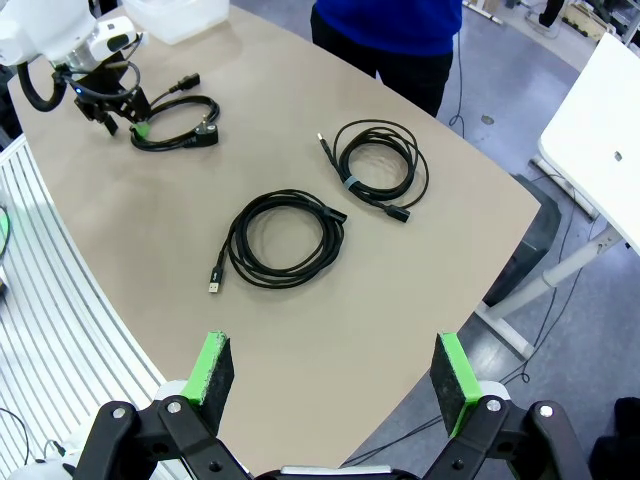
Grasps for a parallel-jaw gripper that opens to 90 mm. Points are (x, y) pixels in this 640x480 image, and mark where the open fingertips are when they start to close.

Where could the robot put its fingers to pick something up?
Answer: [[279, 265], [280, 298]]

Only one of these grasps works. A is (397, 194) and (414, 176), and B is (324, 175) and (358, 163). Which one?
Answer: B

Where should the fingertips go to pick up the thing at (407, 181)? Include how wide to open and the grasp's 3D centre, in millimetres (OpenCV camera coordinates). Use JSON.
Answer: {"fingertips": [[399, 166], [422, 159]], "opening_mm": 46, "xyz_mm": [141, -134, 548]}

